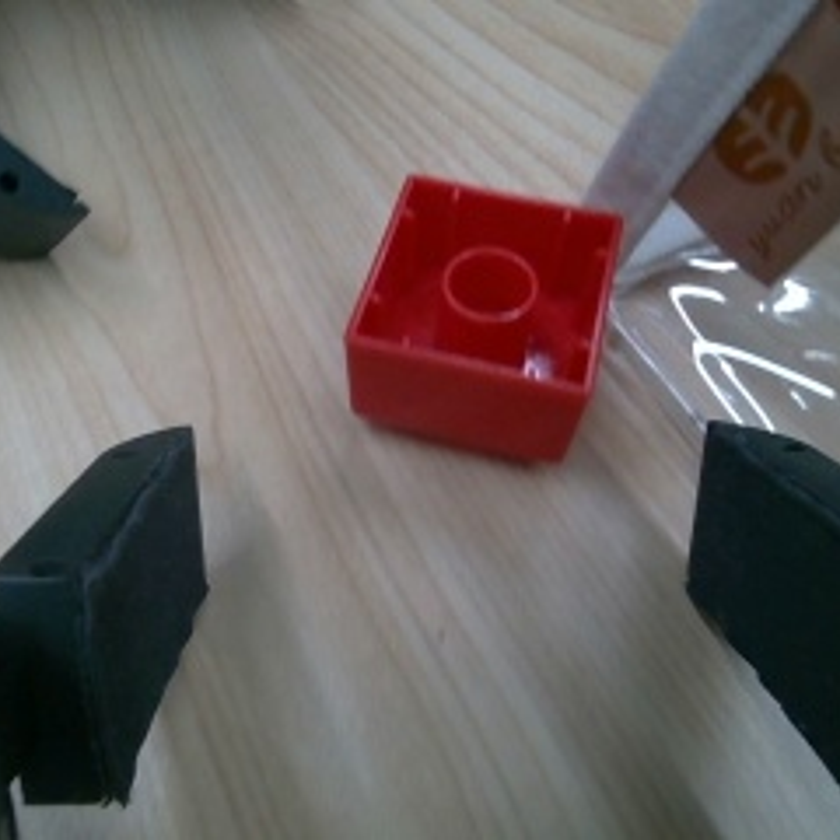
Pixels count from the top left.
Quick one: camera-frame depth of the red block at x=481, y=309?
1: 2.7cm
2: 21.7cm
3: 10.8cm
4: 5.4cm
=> 3
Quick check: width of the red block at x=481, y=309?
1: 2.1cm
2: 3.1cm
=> 2
